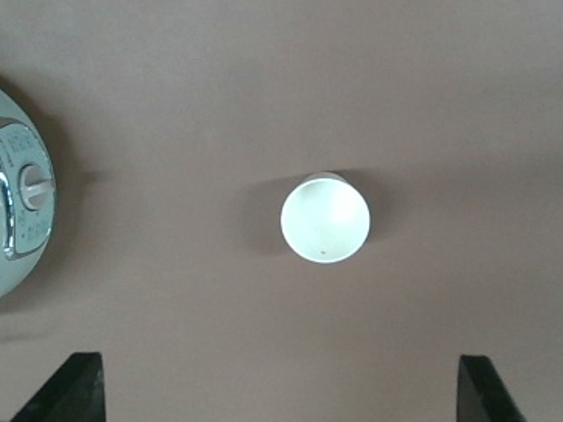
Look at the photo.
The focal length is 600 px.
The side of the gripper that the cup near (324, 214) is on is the right.
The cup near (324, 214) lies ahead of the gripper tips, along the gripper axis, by 0.369 m.
